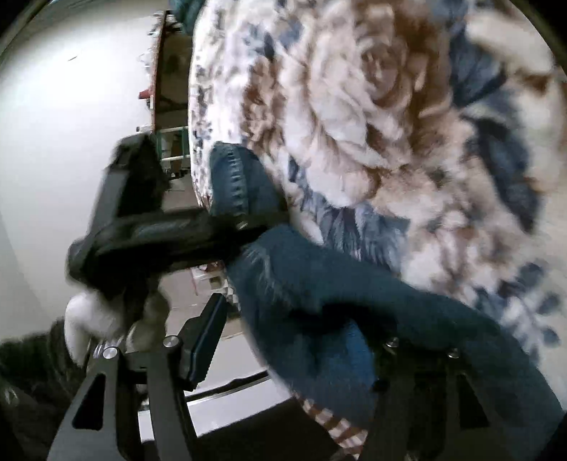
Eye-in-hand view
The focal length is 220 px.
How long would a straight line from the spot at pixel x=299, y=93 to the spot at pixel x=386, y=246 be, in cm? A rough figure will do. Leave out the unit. 16
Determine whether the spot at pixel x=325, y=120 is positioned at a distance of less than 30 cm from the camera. Yep.
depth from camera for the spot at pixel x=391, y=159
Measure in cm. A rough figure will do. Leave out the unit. 13
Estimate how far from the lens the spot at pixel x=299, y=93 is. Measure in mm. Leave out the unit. 185
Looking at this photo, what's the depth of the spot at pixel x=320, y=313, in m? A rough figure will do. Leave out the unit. 0.14
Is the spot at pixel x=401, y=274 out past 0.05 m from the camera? Yep.
